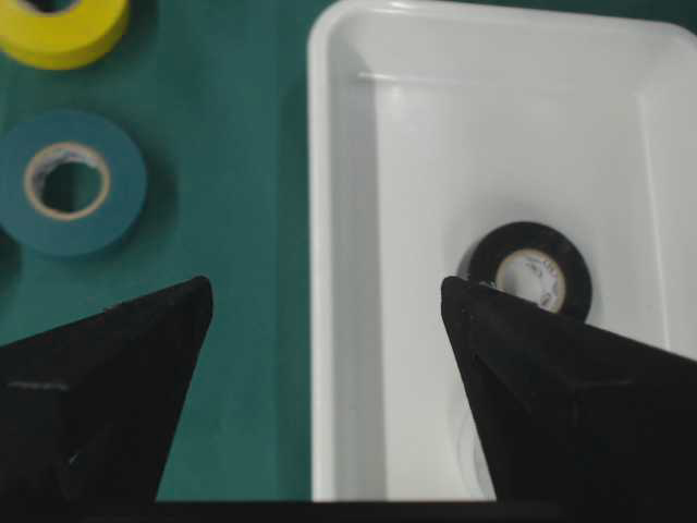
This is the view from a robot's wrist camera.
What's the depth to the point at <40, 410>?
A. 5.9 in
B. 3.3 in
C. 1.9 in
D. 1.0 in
B
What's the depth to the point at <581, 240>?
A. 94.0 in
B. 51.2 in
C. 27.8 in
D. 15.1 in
D
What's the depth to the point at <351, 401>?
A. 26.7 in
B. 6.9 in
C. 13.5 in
C
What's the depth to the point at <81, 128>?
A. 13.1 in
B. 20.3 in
A
